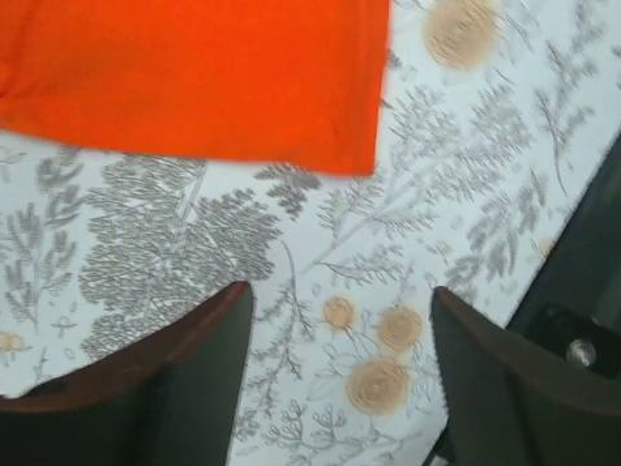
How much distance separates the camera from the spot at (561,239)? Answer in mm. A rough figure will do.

304

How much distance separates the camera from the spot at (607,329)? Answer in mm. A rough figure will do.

321

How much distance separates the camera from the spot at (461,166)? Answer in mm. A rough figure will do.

290

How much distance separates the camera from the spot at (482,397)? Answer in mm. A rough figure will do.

90

